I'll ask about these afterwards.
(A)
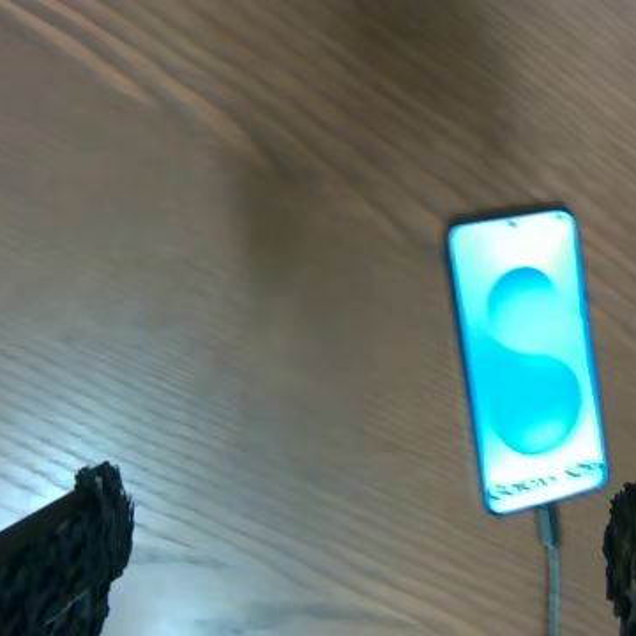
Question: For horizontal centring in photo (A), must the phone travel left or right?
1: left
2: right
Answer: 1: left

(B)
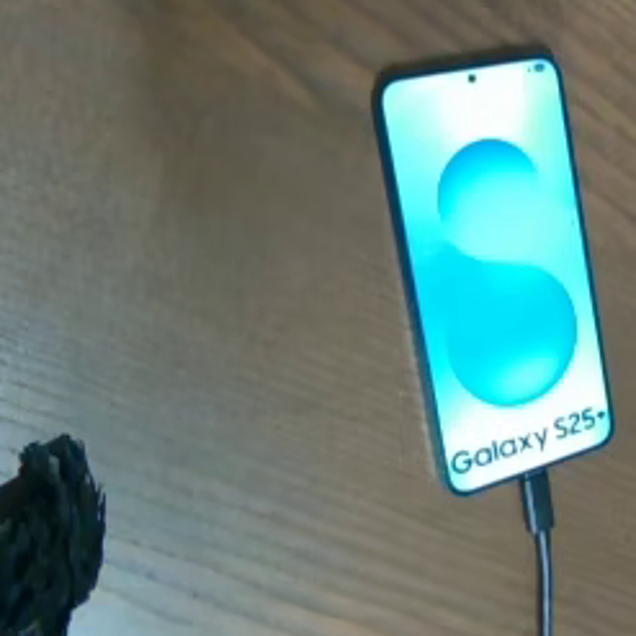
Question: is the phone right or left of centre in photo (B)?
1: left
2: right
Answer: 2: right

